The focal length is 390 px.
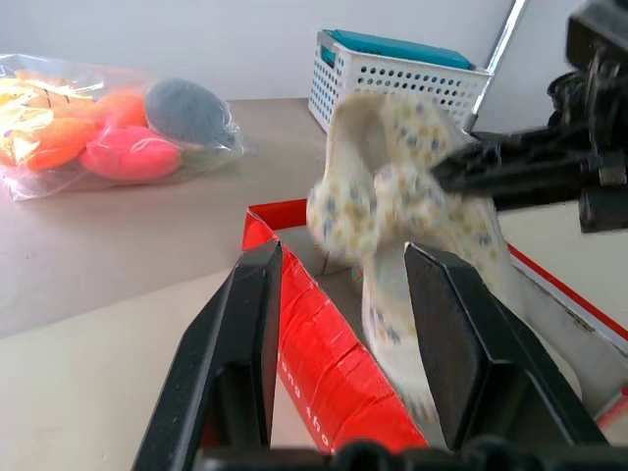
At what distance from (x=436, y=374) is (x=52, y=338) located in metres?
0.233

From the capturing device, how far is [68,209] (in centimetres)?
31.4

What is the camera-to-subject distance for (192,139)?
348 millimetres

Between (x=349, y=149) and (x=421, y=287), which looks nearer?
(x=421, y=287)

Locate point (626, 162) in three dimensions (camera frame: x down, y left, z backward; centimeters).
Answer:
(-2.9, -12.0, -14.6)

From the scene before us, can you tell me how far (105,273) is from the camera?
0.270 metres

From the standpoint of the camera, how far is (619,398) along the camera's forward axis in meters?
0.199

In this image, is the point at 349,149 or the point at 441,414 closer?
the point at 441,414

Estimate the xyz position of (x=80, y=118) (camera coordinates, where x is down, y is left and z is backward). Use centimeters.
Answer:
(-9.4, 18.4, -30.3)

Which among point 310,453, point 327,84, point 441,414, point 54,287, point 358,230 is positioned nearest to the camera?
point 310,453

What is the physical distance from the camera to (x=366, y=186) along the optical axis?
179mm

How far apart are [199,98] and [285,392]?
0.909 ft

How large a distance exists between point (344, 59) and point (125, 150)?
0.999 ft

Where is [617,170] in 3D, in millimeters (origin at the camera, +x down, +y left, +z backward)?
(-26, -118, -148)

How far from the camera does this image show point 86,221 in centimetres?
30.9

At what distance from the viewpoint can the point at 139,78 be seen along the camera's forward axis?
36.5cm

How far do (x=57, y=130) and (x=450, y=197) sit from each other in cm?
28.6

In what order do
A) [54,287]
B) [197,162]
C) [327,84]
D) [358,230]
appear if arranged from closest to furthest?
1. [358,230]
2. [54,287]
3. [197,162]
4. [327,84]

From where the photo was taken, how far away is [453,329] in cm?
7.0

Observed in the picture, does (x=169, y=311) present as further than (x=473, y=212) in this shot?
Yes

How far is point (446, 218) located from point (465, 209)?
1.1cm

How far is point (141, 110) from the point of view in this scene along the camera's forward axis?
33.8 cm

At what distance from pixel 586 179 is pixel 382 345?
118mm
